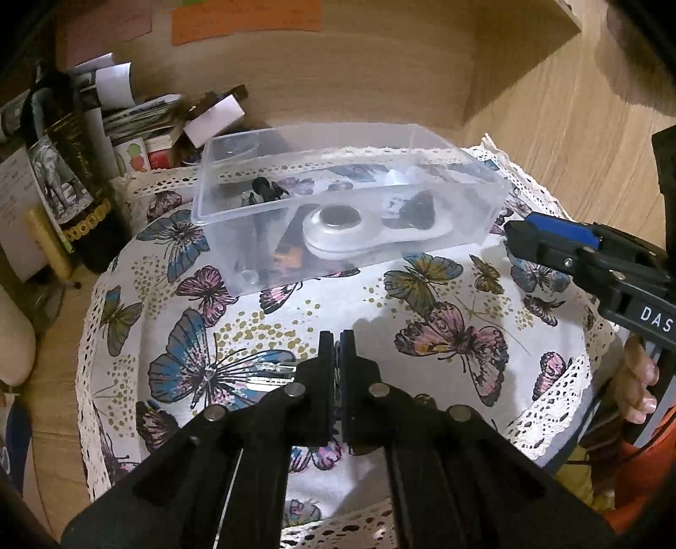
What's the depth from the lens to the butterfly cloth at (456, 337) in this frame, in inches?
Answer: approximately 6.7 in
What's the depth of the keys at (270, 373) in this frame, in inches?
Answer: approximately 5.7 in
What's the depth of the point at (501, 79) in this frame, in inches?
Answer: approximately 11.8 in
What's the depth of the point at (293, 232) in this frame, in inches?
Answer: approximately 6.1 in
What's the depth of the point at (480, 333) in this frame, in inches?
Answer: approximately 6.8 in
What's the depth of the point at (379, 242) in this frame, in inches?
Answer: approximately 7.6 in
